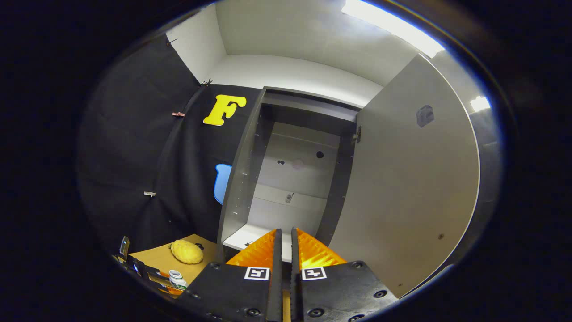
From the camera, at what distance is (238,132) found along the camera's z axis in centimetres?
98.6

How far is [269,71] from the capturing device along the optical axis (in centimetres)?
115.8

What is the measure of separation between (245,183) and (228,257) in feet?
1.144

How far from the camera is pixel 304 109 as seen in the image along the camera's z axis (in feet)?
1.560

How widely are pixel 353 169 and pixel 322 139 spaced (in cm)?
33.2

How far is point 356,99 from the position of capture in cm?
116.7

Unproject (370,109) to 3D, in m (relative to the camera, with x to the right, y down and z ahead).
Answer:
(0.263, -0.196, 0.368)

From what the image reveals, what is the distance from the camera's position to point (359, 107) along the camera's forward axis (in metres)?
0.453

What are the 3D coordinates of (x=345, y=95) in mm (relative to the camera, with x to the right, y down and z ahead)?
(572, -768, 1165)

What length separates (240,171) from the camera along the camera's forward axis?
479mm

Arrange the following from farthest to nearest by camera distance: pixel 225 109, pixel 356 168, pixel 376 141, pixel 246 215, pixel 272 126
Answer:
1. pixel 225 109
2. pixel 272 126
3. pixel 246 215
4. pixel 356 168
5. pixel 376 141

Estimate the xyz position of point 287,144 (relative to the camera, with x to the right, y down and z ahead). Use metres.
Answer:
(0.003, -0.118, 0.726)

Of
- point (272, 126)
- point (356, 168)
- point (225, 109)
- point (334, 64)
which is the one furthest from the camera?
point (334, 64)

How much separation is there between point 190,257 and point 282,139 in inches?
32.38

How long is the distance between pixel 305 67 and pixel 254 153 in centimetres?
133.3

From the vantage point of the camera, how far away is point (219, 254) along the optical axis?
14.55 inches

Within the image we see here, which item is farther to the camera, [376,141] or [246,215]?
[246,215]

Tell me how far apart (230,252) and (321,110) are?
678 millimetres

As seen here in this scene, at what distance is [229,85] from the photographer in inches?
41.06

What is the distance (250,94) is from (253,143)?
30.74 inches

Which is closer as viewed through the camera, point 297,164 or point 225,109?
point 297,164

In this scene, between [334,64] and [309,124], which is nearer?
[309,124]

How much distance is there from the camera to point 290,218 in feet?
2.149
